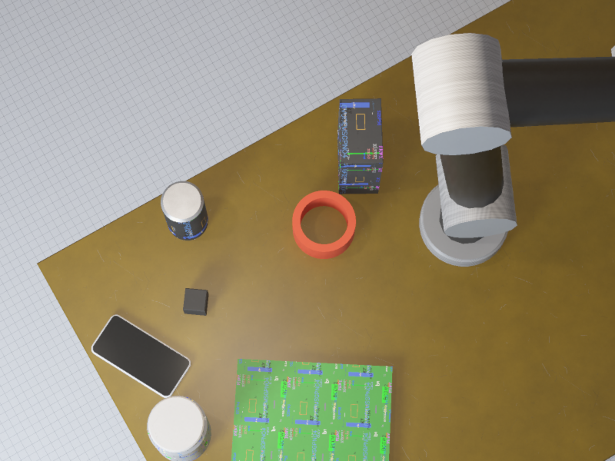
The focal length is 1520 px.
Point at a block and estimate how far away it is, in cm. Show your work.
Position in the image: (195, 301)
Edge pixels: (194, 314), (197, 289)
Span in the image = √((197 − 194)² + (314 − 289)²) = 25 px
Physical span ≈ 4.0 cm
Distance from the camera = focal length × physical span ÷ span in the image = 1520 × 4.0 ÷ 25 = 243.2 cm
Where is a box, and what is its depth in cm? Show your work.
Position in the image: (360, 146)
Edge pixels: (337, 146), (382, 146)
Span in the image = 382 − 337 = 45 px
Physical span ≈ 6.8 cm
Distance from the camera = focal length × physical span ÷ span in the image = 1520 × 6.8 ÷ 45 = 229.7 cm
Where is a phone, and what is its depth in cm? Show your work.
Position in the image: (141, 356)
Edge pixels: (101, 331), (180, 380)
Span in the image = √((180 − 101)² + (380 − 331)²) = 93 px
Physical span ≈ 14.8 cm
Distance from the camera = focal length × physical span ÷ span in the image = 1520 × 14.8 ÷ 93 = 241.9 cm
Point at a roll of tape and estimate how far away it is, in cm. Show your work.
Position in the image: (327, 201)
Edge pixels: (324, 190), (324, 258)
Span in the image = 258 − 190 = 68 px
Physical span ≈ 10.7 cm
Distance from the camera = focal length × physical span ÷ span in the image = 1520 × 10.7 ÷ 68 = 239.2 cm
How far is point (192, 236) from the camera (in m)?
2.423
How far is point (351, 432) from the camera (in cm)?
235.8
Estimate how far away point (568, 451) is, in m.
2.363
